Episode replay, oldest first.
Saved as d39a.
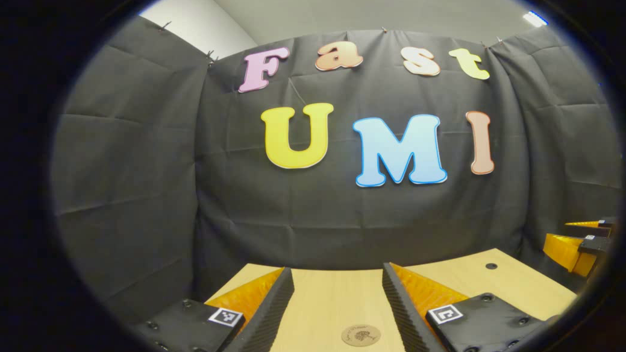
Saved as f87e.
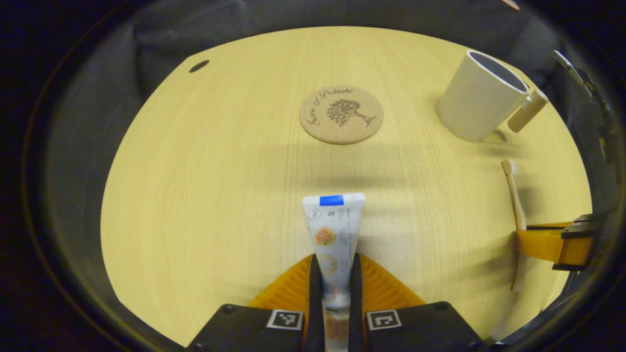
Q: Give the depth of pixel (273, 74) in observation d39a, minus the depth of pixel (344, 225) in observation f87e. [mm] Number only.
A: 862
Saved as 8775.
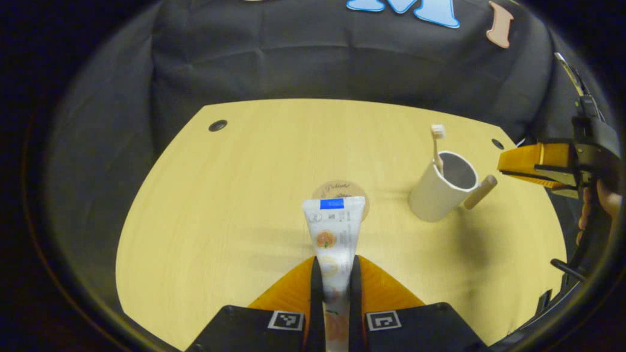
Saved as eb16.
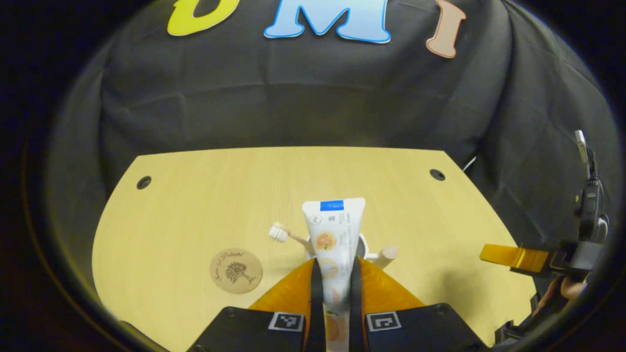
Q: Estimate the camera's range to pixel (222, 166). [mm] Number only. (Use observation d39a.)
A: 965
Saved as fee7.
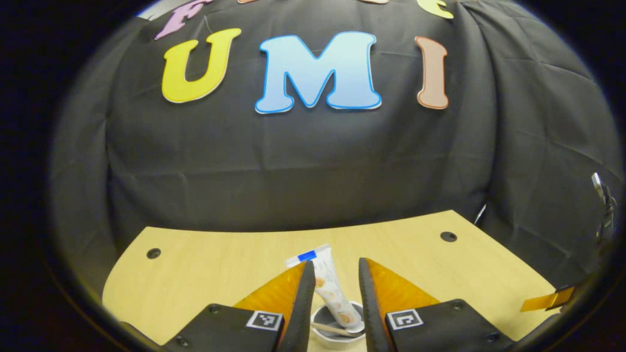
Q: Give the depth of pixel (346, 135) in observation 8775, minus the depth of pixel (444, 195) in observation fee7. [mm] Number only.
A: -178
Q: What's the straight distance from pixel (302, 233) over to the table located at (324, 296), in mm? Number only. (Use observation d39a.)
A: 397
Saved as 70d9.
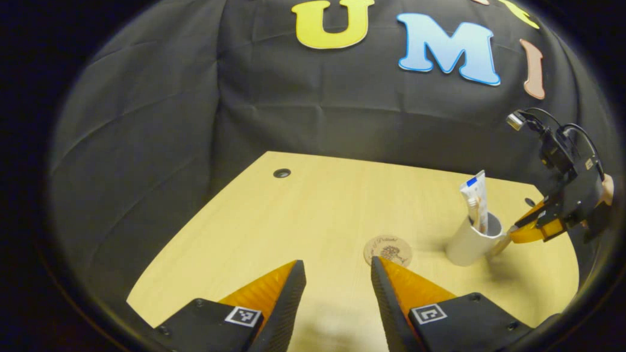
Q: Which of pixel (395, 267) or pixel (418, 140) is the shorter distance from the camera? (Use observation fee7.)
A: pixel (395, 267)
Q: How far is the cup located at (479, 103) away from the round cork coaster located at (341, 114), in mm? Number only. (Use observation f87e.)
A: 162
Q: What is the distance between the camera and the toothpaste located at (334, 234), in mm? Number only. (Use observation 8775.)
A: 122
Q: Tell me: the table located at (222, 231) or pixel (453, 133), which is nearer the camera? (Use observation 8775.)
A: table located at (222, 231)
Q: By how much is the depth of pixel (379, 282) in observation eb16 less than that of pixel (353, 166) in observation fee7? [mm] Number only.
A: 520
